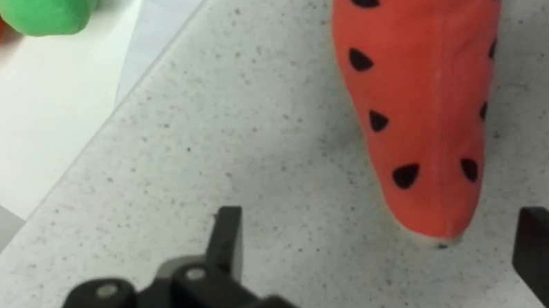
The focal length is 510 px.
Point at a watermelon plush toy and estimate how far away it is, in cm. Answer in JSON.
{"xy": [416, 12], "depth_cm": 14.1}
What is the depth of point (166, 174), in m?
0.227
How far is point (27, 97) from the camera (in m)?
0.384
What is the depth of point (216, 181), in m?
0.227
